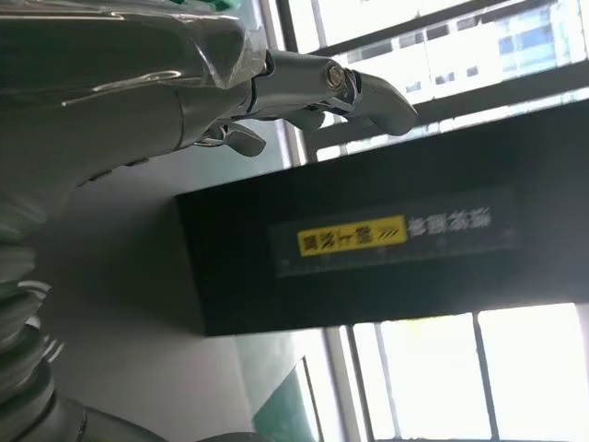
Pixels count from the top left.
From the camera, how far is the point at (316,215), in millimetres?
about 360mm
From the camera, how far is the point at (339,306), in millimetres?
about 360mm
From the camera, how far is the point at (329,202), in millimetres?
about 355mm
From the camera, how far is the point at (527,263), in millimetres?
about 300mm
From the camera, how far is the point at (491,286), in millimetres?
about 311mm
